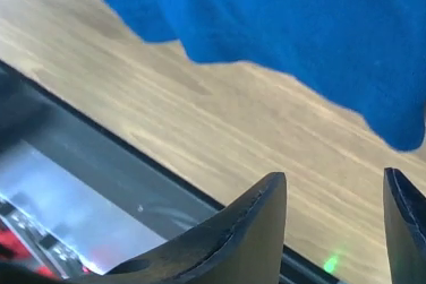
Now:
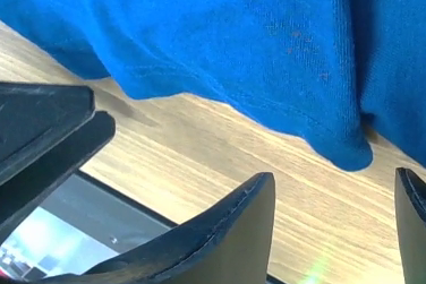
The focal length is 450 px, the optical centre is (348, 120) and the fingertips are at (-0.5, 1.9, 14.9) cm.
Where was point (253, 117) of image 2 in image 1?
[315, 87]
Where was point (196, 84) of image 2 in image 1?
[262, 52]
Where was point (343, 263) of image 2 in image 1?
[375, 241]
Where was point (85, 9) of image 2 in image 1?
out of view
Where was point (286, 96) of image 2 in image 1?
[361, 65]
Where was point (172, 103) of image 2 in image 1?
[229, 72]
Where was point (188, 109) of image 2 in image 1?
[244, 78]
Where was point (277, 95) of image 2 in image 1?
[351, 63]
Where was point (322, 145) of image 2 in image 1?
[380, 120]
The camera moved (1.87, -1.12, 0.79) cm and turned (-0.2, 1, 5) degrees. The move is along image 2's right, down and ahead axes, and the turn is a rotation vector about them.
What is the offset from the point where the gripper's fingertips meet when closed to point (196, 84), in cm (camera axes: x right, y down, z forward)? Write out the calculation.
In image 1: (262, 52)
Lens distortion: small
With the camera's turn undone = (262, 52) rotated by (0.2, -1, -5) degrees = (248, 58)
Parallax in x = 248 - 196 = 52 px
Pixels from centre = 248 - 348 = -100 px
Depth = (focal length × move right - pixels from centre × move ahead) / parallax = (450 × 1.87 - (-100) × 0.79) / 52 = (841.5 - (-79)) / 52 = 920.5 / 52 = 17.7 cm
Right of the camera = (x - centre x) × depth / focal length = (196 - 348) × 17.7 / 450 = -6.0 cm
Down from the camera = (y - centre y) × depth / focal length = (84 - 120) × 17.7 / 450 = -1.4 cm
Offset = (right, down, depth) - fingertips = (-6.0, -1.4, 17.7) - (-0.5, 1.9, 14.9) = (-5.5, -3.3, 2.8) cm
Between the fingers? no
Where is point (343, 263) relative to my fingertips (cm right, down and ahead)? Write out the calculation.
In image 1: (375, 241)
Lens distortion: small
With the camera's turn undone = (375, 241) rotated by (0.2, -1, -5) degrees = (377, 237)
Parallax in x = 377 - 343 = 34 px
Pixels from centre = 377 - 348 = 29 px
Depth = (focal length × move right - pixels from centre × move ahead) / parallax = (450 × 1.87 - 29 × 0.79) / 34 = (841.5 - 22.91) / 34 = 818.59 / 34 = 24.1 cm
Right of the camera = (x - centre x) × depth / focal length = (343 - 348) × 24.1 / 450 = -0.3 cm
Down from the camera = (y - centre y) × depth / focal length = (263 - 120) × 24.1 / 450 = 7.7 cm
Offset = (right, down, depth) - fingertips = (-0.3, 7.7, 24.1) - (-0.5, 1.9, 14.9) = (0.2, 5.8, 9.2) cm
Between the fingers? no
